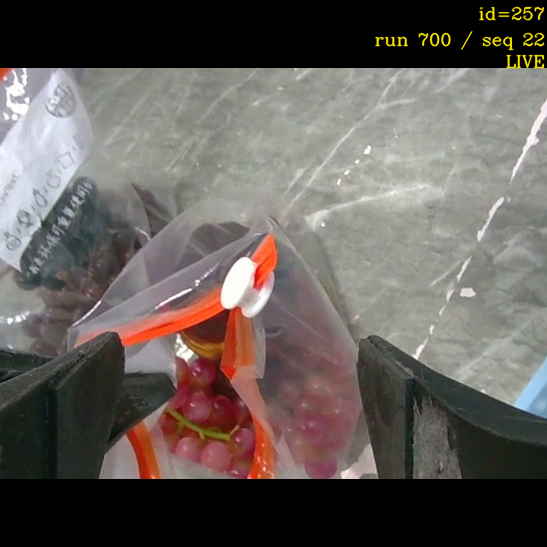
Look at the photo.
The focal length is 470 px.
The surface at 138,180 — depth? Looks like 473 millimetres.
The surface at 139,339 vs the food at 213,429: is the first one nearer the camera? yes
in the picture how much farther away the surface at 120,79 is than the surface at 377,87 Roughly 166 millimetres farther from the camera.
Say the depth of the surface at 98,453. It's roughly 122 millimetres from the lens.
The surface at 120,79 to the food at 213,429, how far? Just about 423 millimetres.
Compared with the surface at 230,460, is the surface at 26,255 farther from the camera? yes
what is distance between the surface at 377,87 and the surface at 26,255 About 286 millimetres, straight-line.
